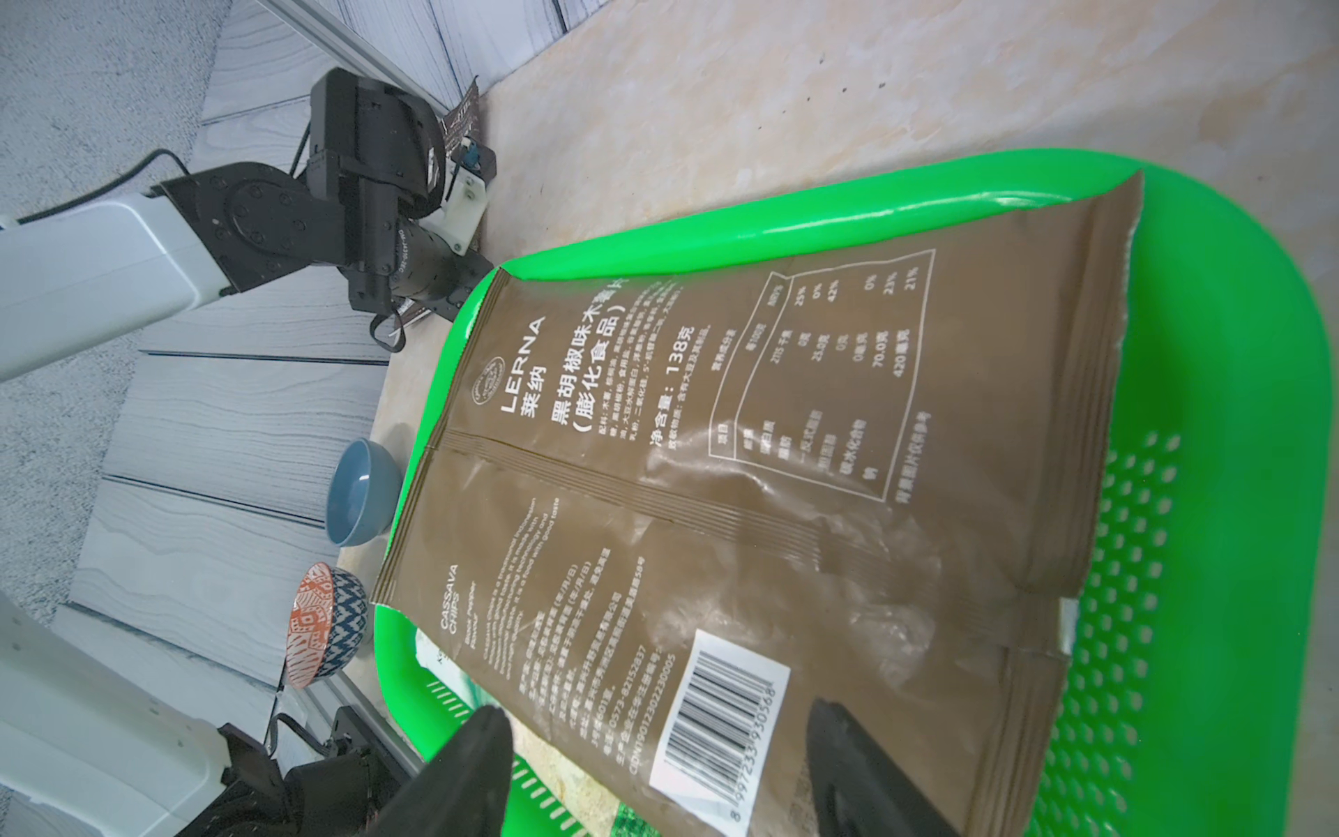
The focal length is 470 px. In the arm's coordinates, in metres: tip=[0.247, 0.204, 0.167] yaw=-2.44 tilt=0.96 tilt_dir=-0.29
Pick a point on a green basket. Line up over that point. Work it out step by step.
Green basket: at (1169, 757)
Where the gripper would land: (788, 676)
Error right in the picture ~ 0.080 m
Error up in the picture ~ -0.007 m
Picture right, in the arm's axes = (cos(yaw), sin(yaw)) = (cos(-2.44), sin(-2.44)) = (-0.764, -0.645)
Picture up, in the arm's axes = (-sin(yaw), cos(yaw)) = (0.645, -0.764)
Move = error right * picture right + error up * picture up = 0.080 * (-0.764, -0.645) + (-0.007) * (0.645, -0.764) = (-0.066, -0.046) m
New position = tip + move = (0.247, 0.204) + (-0.066, -0.046) = (0.181, 0.158) m
Distance to move = sqrt((-0.066)**2 + (-0.046)**2) = 0.080 m
Lined up already (within 0.02 m)? 0.080 >= 0.02, so no
